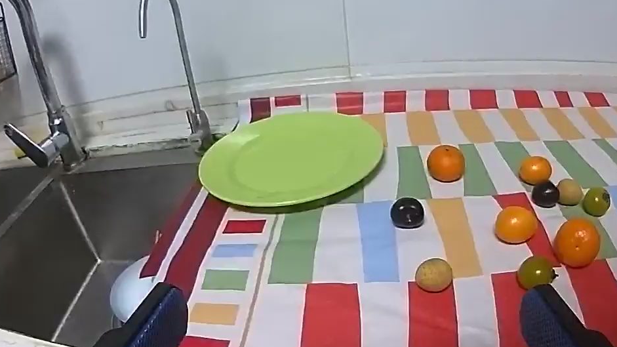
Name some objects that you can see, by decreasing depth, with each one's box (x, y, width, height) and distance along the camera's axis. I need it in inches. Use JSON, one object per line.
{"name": "green plate", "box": [199, 112, 185, 95], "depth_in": 19.1}
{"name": "orange tangerine", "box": [426, 145, 39, 37], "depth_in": 16.3}
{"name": "orange tangerine", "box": [519, 156, 33, 29], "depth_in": 15.6}
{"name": "green tomato", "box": [582, 187, 29, 30], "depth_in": 13.4}
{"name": "orange tangerine", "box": [494, 206, 45, 38], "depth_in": 12.7}
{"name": "orange tangerine", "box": [554, 218, 47, 50], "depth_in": 11.2}
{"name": "green tomato", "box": [517, 255, 40, 35], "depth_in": 10.8}

